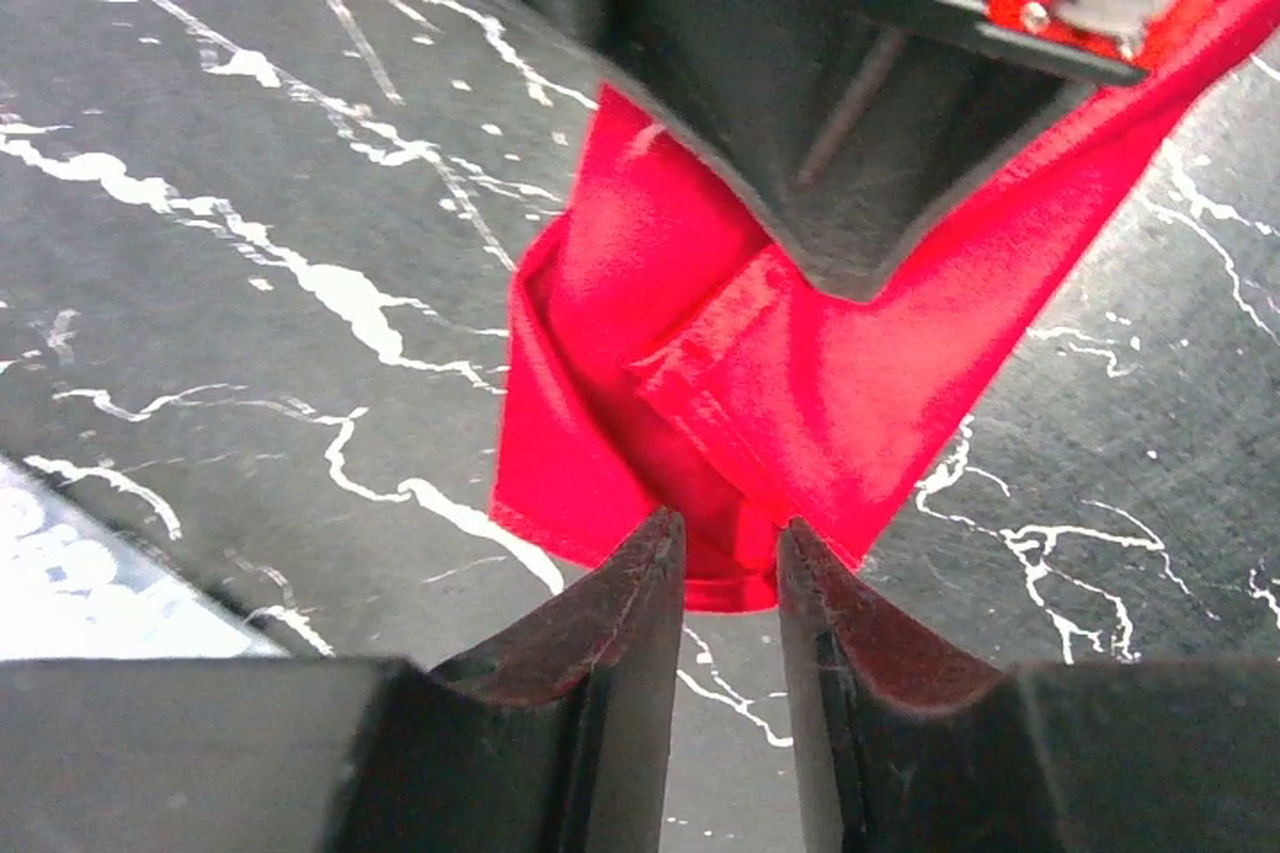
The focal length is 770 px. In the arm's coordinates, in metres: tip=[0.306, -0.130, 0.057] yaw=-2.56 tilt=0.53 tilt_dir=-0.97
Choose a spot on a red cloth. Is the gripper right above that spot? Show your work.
Red cloth: at (745, 400)
Where the gripper would land: (730, 471)
Error right in the image ≈ 0.003 m
Error up in the image ≈ 0.017 m
Image right, in the arm's axes = (cos(yaw), sin(yaw)) = (cos(-2.56), sin(-2.56)) = (-0.836, -0.549)
Image up, in the arm's axes = (-sin(yaw), cos(yaw)) = (0.549, -0.836)
Move = error right × image right + error up × image up = 0.003 × (-0.836, -0.549) + 0.017 × (0.549, -0.836) = (0.007, -0.016) m
New position = tip + move = (0.306, -0.130) + (0.007, -0.016) = (0.313, -0.146) m
Length of the move = √(0.007² + (-0.016)²) = 0.017 m
Lined up (within 0.02 m)? 0.017 < 0.02, so yes
